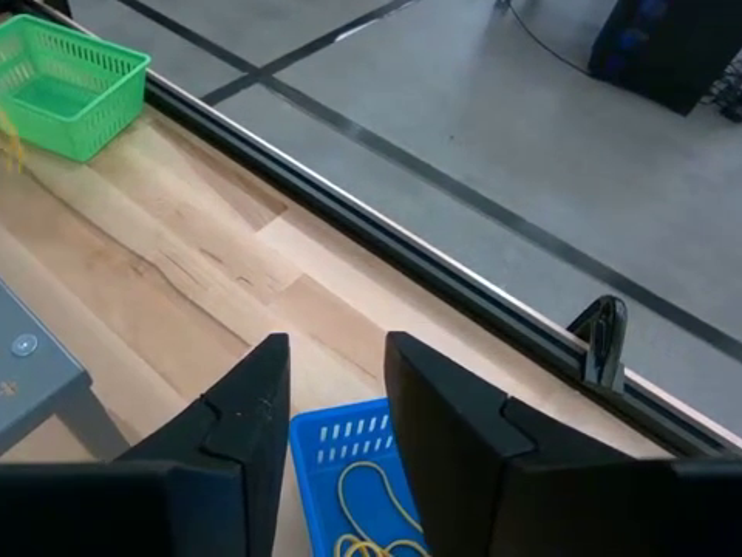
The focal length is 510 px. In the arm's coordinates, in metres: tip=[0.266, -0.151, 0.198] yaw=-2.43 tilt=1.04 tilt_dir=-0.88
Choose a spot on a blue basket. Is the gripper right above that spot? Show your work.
Blue basket: pixel (342, 455)
Going straight down, the gripper lands at: (312, 527)
Error right in the picture ≈ 0.020 m
Error up in the picture ≈ 0.049 m
Picture right, in the arm's axes = (cos(yaw), sin(yaw)) = (cos(-2.43), sin(-2.43)) = (-0.757, -0.653)
Picture up, in the arm's axes = (-sin(yaw), cos(yaw)) = (0.653, -0.757)
Move = error right × picture right + error up × picture up = 0.020 × (-0.757, -0.653) + 0.049 × (0.653, -0.757) = (0.017, -0.050) m
Target = tip + move = (0.266, -0.151) + (0.017, -0.050) = (0.283, -0.201) m
Length of the move = √(0.017² + (-0.050)²) = 0.053 m
Lined up (within 0.02 m)? 0.053 ≥ 0.02, so no
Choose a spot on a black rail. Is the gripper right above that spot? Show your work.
Black rail: pixel (427, 263)
Going straight down, the gripper lands at: (312, 527)
Error right in the picture ≈ 0.093 m
Error up in the picture ≈ 0.196 m
Picture right, in the arm's axes = (cos(yaw), sin(yaw)) = (cos(-2.43), sin(-2.43)) = (-0.757, -0.653)
Picture up, in the arm's axes = (-sin(yaw), cos(yaw)) = (0.653, -0.757)
Move = error right × picture right + error up × picture up = 0.093 × (-0.757, -0.653) + 0.196 × (0.653, -0.757) = (0.058, -0.209) m
Target = tip + move = (0.266, -0.151) + (0.058, -0.209) = (0.324, -0.360) m
Length of the move = √(0.058² + (-0.209)²) = 0.217 m
Lined up (within 0.02 m)? 0.217 ≥ 0.02, so no
